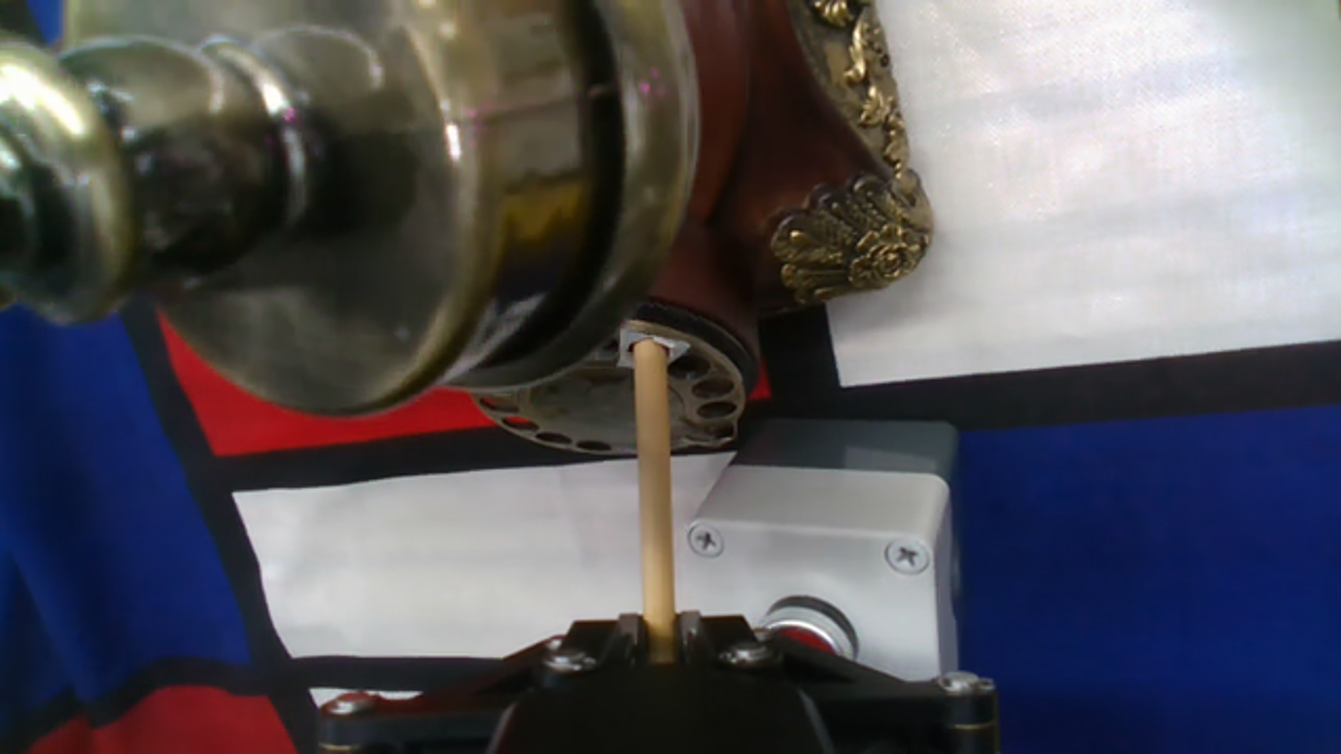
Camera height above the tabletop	12.4 inches
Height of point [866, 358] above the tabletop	0.0 inches
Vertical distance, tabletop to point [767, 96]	2.3 inches
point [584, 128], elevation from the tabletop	9.5 inches
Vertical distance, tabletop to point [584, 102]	9.5 inches
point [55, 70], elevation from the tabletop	10.6 inches
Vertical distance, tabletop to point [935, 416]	0.0 inches
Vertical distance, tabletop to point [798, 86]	2.1 inches
